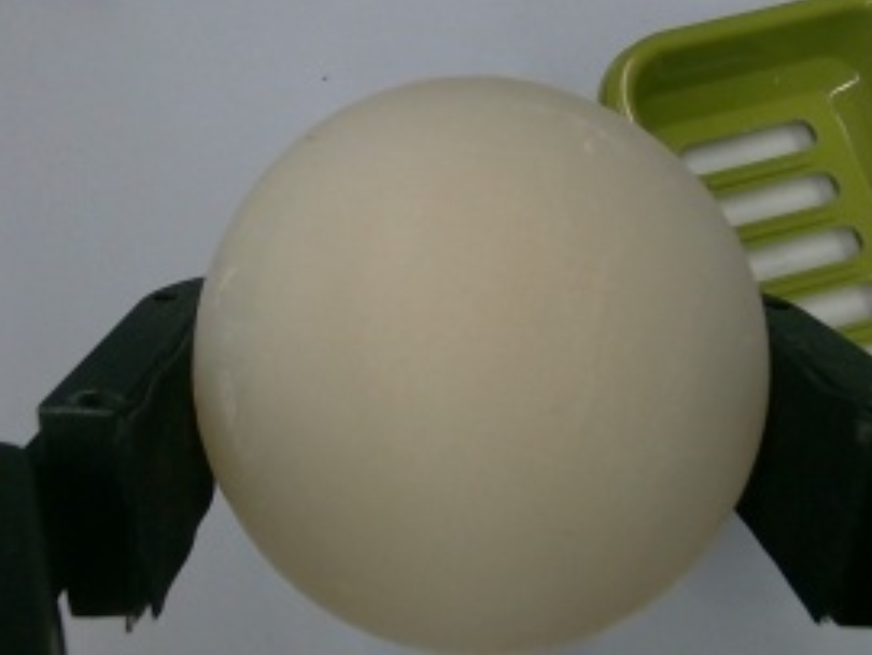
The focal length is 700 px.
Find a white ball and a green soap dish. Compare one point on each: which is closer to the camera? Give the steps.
White ball: at (482, 327), depth ~ 6.7 cm
Green soap dish: at (805, 101), depth ~ 21.2 cm
Compare the depths: 6.7 < 21.2
Answer: white ball
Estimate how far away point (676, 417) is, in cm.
6.8
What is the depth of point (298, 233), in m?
0.07
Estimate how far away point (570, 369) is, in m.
0.07
